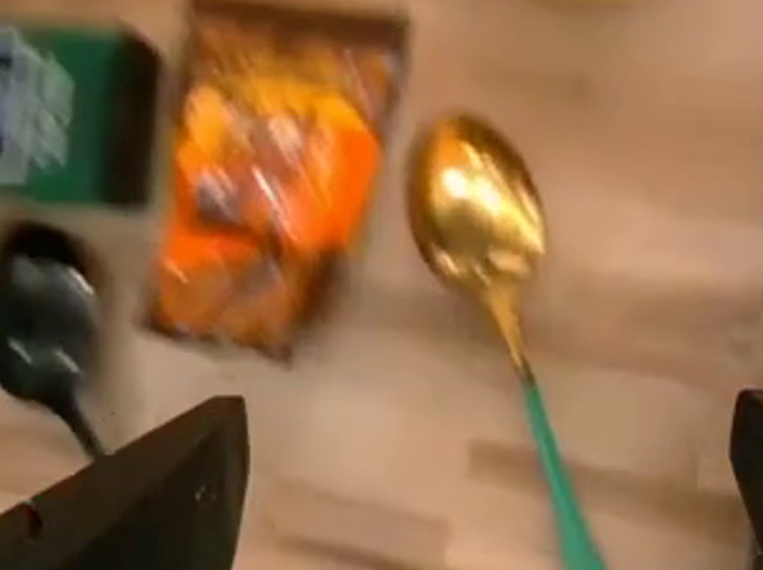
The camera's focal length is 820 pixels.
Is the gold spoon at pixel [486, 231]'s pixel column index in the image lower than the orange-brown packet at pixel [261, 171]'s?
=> no
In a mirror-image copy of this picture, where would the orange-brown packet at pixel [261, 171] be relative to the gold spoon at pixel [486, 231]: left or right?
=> right
